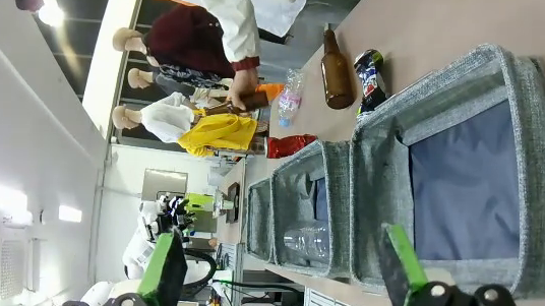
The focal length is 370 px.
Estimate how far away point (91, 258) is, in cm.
476.2
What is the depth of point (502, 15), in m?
0.347
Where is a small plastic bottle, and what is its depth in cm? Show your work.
Pixel: (290, 97)
Opposite edges: (281, 125), (299, 71)
Apparent size = √((299 - 281)² + (125 - 71)²) = 57 px
Real size ≈ 16.9 cm
Depth = focal length · real size / apparent size = 370 · 16.9 / 57 = 109.7 cm
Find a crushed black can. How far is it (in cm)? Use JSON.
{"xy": [369, 62], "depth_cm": 58.0}
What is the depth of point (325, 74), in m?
0.743
